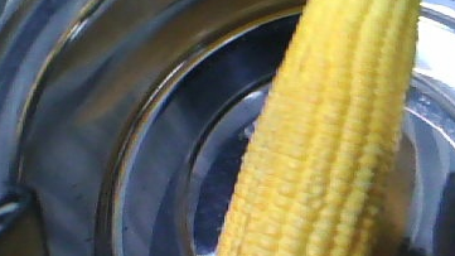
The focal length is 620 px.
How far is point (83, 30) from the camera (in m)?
0.249
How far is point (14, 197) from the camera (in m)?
0.110
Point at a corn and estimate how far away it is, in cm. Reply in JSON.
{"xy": [299, 230], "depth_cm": 17.3}
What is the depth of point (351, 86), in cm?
19.0
